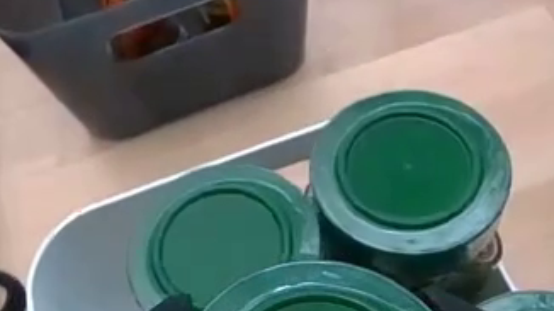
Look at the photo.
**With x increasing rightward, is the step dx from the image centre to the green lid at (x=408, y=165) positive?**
yes

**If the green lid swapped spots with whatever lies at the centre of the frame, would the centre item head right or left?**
right

